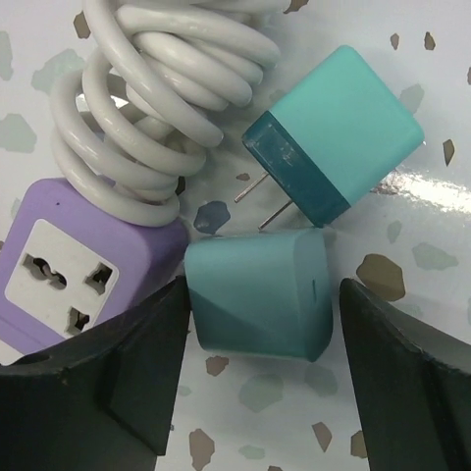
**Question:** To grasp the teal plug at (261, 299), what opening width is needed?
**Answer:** Looks like 50 mm.

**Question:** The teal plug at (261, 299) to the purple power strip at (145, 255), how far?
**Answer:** My estimate is 40 mm.

